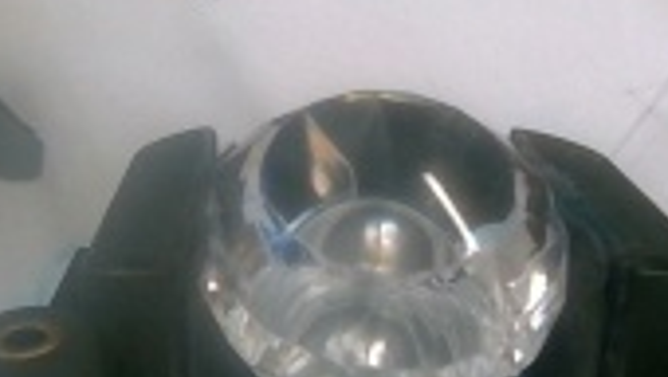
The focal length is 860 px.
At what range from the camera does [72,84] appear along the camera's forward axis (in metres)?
0.35

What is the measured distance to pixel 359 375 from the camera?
2.93 inches

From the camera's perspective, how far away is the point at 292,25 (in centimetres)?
39.7

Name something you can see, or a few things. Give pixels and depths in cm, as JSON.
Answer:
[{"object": "stamp", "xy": [387, 245], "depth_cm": 8.0}]

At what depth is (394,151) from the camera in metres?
0.09

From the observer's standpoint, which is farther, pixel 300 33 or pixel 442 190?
pixel 300 33

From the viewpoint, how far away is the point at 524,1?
42.7 centimetres

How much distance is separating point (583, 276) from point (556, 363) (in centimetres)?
1.1

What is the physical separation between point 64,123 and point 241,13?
0.11 meters

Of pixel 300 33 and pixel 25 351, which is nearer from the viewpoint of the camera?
pixel 25 351

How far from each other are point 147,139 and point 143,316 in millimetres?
268

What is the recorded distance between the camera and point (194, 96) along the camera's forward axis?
1.163 ft

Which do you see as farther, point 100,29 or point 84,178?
point 100,29

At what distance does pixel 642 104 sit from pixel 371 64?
0.12m

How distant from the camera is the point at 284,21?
0.40 meters

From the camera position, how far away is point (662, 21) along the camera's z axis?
0.42m

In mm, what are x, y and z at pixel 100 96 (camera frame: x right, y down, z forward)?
(-97, -38, 350)

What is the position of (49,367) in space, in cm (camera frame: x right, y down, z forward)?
(-2.2, 1.4, 6.6)
